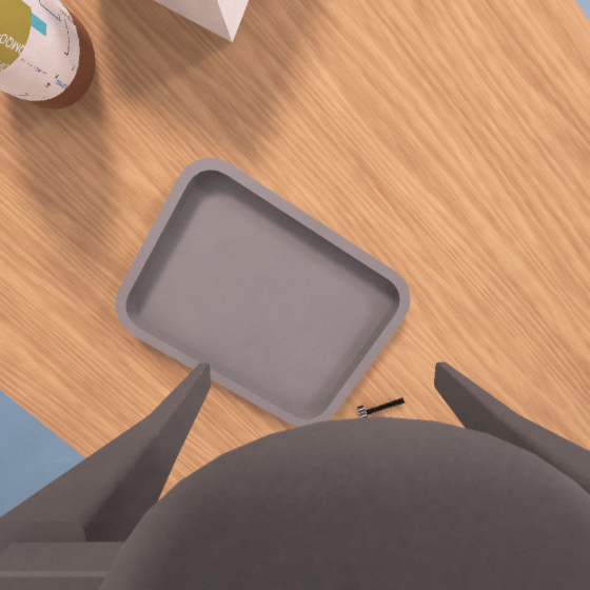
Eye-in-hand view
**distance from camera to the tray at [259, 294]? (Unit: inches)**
9.2

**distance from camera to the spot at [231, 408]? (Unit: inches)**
10.1

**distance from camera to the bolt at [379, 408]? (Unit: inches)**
9.8

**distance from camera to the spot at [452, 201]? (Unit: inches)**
8.8

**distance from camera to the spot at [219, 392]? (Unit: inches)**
10.0

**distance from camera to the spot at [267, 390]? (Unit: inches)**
9.9

